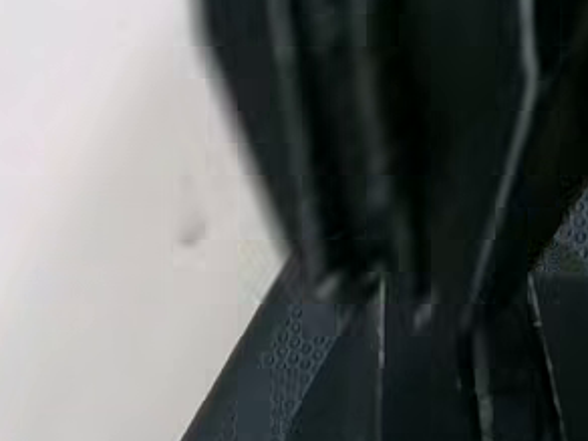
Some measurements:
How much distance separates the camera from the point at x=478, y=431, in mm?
60
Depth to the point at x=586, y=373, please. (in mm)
63
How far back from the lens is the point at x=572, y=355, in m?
0.065
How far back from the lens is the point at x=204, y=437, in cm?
11.9
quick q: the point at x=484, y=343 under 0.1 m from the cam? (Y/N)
Y
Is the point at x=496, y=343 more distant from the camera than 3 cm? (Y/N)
Y
